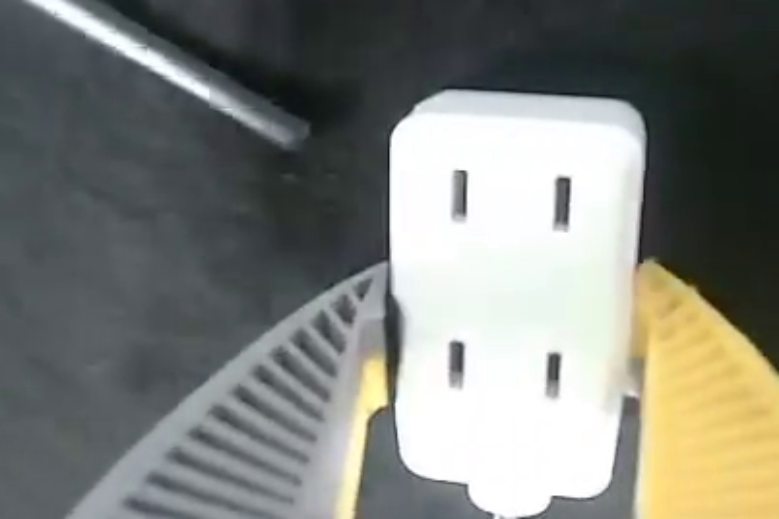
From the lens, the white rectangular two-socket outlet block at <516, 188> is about 0.10 m away.
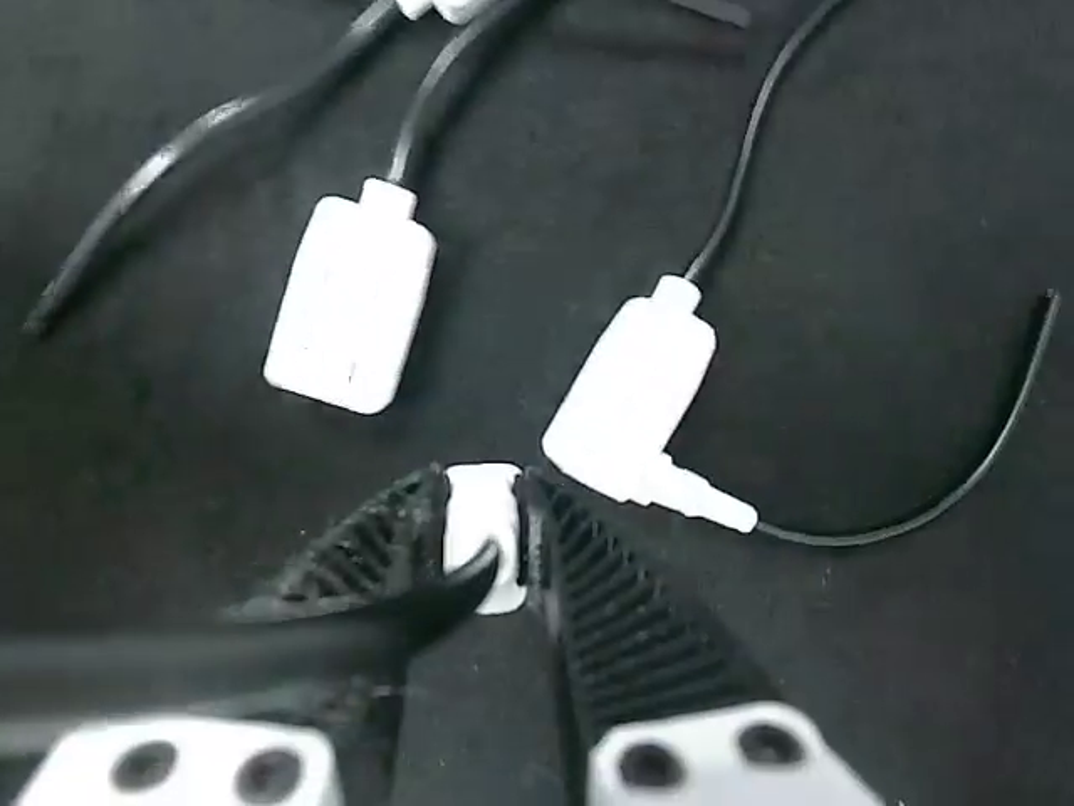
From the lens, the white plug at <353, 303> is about 0.18 m away.
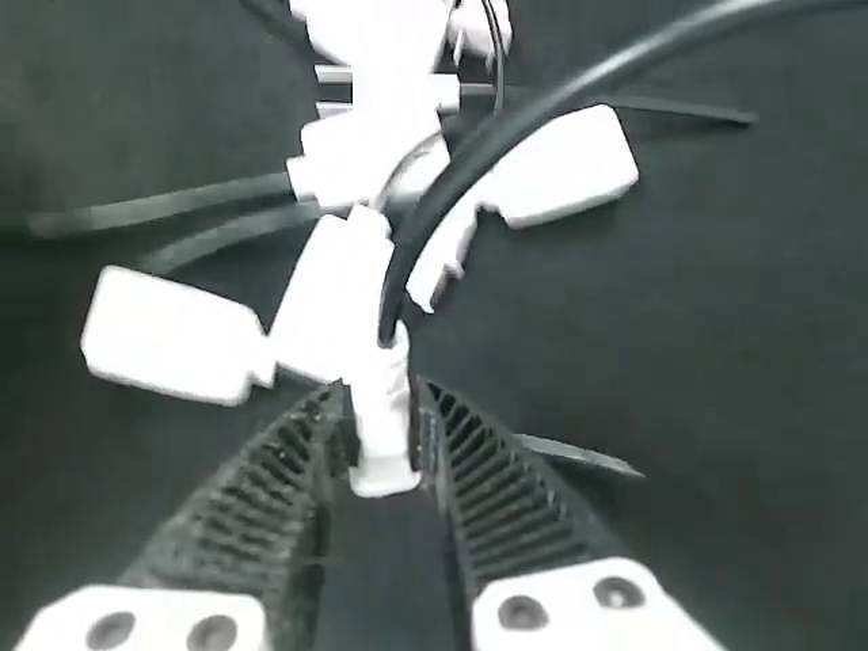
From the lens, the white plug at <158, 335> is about 0.20 m away.
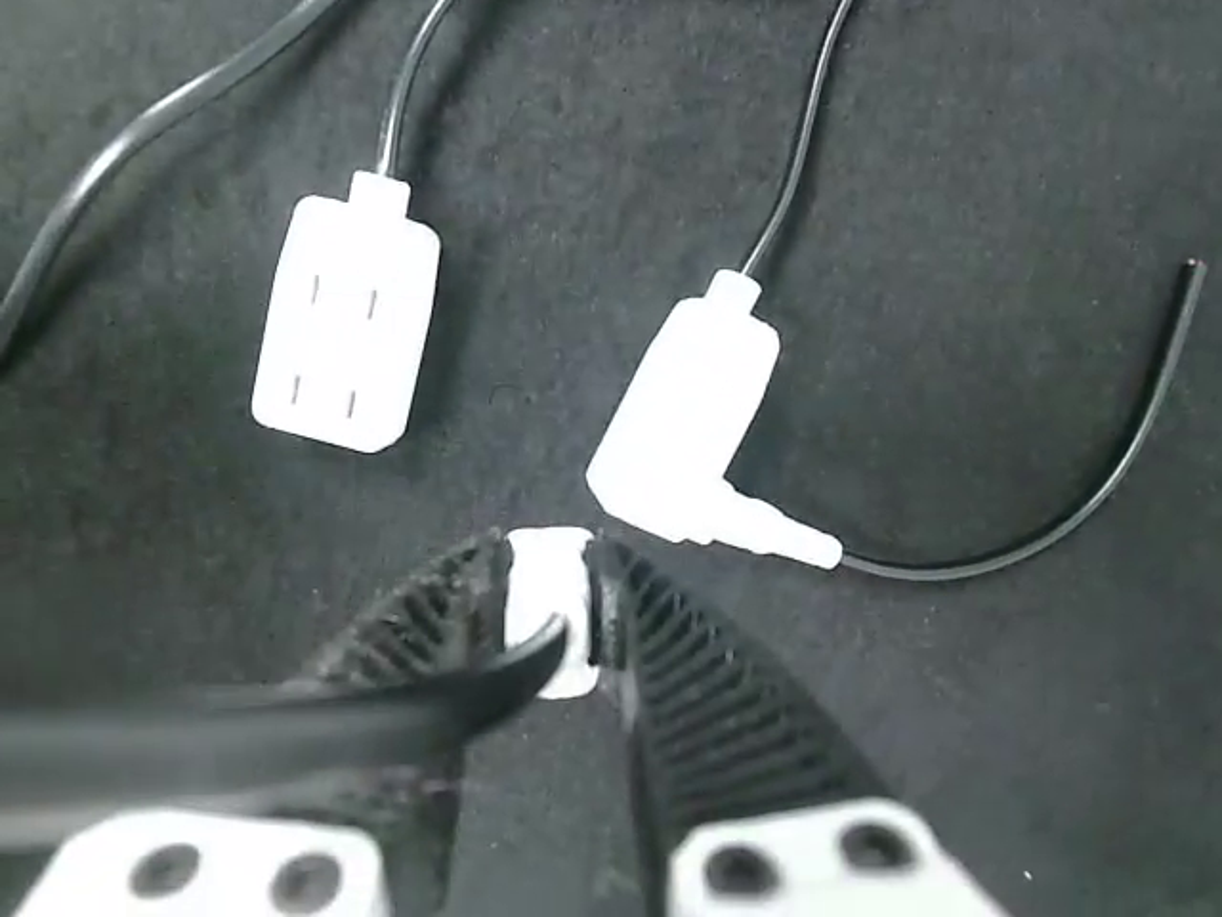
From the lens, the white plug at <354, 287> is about 0.17 m away.
